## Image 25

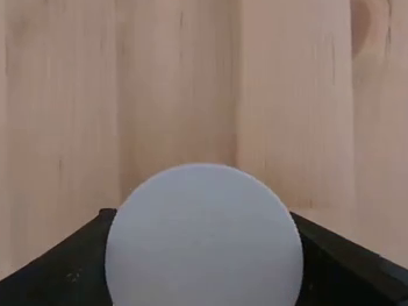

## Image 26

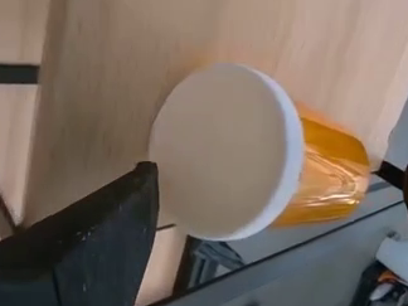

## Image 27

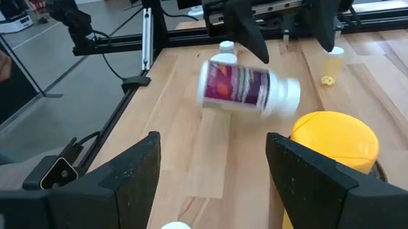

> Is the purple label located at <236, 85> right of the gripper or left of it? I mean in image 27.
right
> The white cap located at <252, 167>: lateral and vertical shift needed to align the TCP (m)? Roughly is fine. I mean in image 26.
left: 0.01 metres, then up: 0.01 metres
